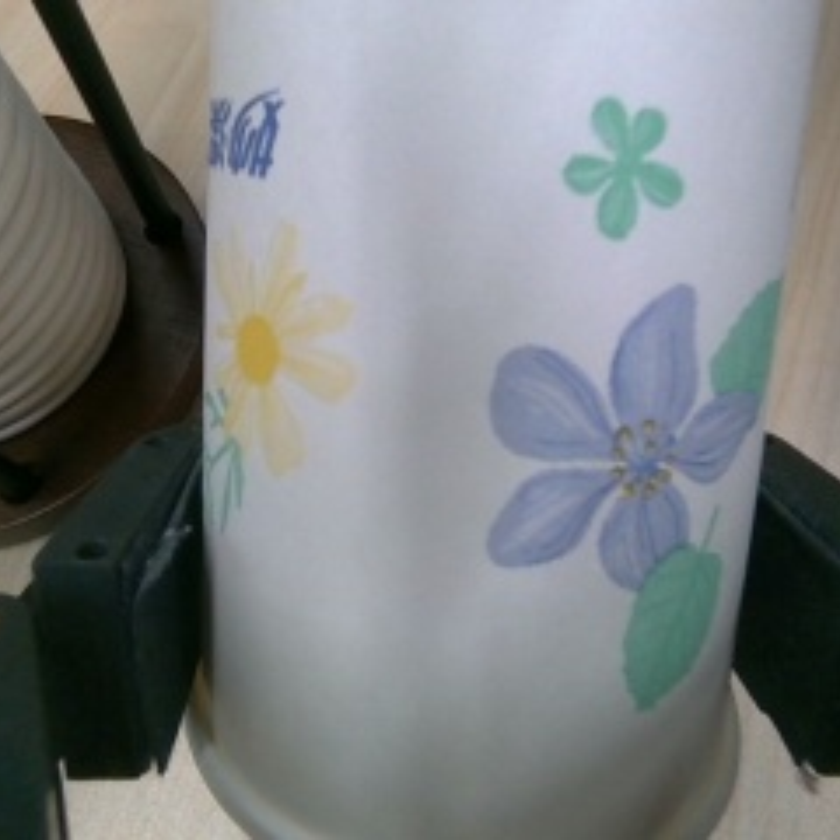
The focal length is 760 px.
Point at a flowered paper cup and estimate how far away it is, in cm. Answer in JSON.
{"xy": [477, 421], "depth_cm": 5.1}
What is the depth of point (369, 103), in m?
0.05
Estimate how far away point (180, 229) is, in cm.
17.3
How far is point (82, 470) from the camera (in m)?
0.15
